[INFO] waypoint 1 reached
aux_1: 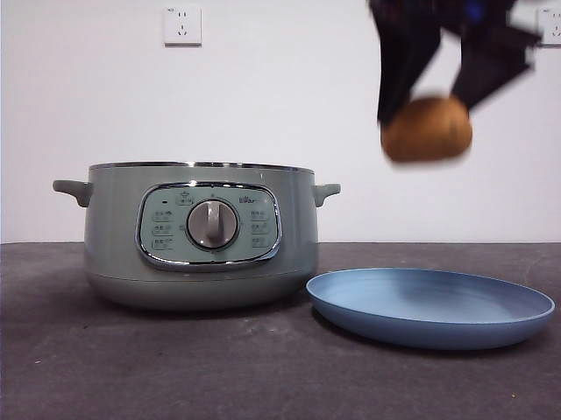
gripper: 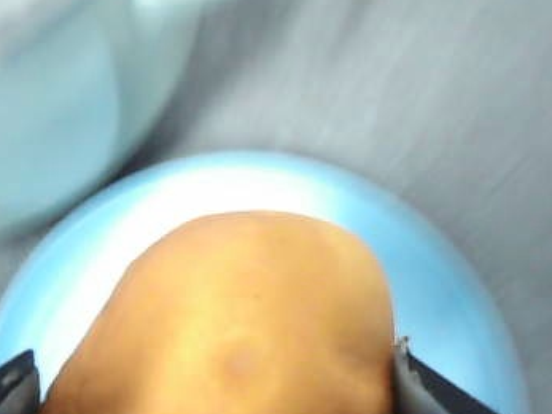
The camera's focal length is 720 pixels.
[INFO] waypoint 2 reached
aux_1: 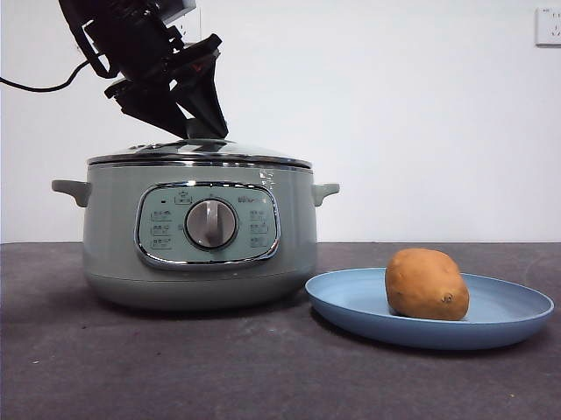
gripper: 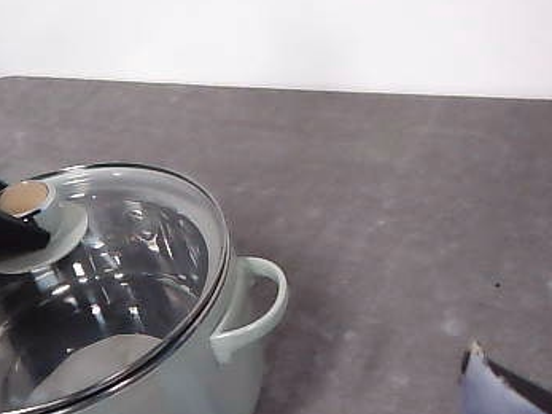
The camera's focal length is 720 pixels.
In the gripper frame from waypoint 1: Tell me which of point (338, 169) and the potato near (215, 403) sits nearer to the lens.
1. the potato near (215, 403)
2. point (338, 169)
1
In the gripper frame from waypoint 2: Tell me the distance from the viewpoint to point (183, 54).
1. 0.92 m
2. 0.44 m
1
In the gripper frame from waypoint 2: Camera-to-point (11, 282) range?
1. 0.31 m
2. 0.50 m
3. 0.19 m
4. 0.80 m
2
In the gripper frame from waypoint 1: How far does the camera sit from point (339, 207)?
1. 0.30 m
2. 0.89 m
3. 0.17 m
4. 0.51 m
1
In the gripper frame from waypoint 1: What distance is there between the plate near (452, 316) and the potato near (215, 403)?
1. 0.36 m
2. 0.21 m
2
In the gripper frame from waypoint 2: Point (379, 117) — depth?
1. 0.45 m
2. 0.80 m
2
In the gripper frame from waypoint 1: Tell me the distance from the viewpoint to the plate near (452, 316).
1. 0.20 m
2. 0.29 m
2
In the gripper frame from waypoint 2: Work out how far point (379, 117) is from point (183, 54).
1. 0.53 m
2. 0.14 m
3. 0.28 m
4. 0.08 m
3
